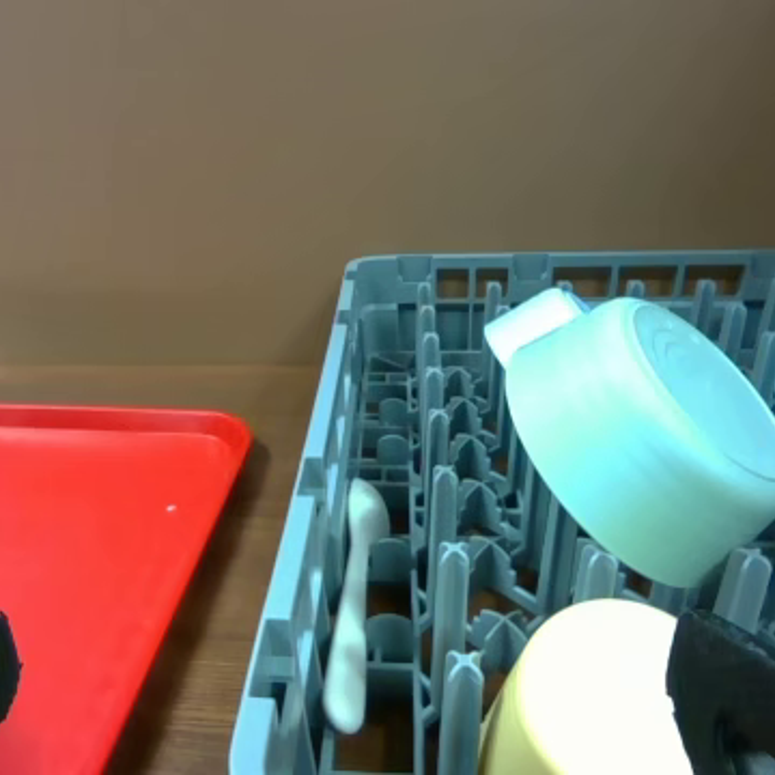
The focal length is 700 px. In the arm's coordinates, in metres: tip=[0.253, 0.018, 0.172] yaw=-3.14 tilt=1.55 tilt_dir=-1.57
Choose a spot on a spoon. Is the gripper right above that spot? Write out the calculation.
Spoon: pixel (349, 603)
Spot straight below the gripper: below the picture
Offset right in the picture ≈ -0.002 m
Offset up in the picture ≈ 0.170 m
Picture right, in the arm's axes = (cos(yaw), sin(yaw)) = (cos(-3.14), sin(-3.14)) = (-1.000, -0.002)
Picture up, in the arm's axes = (-sin(yaw), cos(yaw)) = (0.002, -1.000)
Move = offset right * picture right + offset up * picture up = -0.002 * (-1.000, -0.002) + 0.170 * (0.002, -1.000) = (0.002, -0.170) m
Goal = tip + move = (0.253, 0.018) + (0.002, -0.170) = (0.255, -0.152) m
Distance to move = sqrt(0.002^2 + (-0.170)^2) = 0.170 m
Lined up (within 0.02 m)? 0.170 >= 0.02, so no
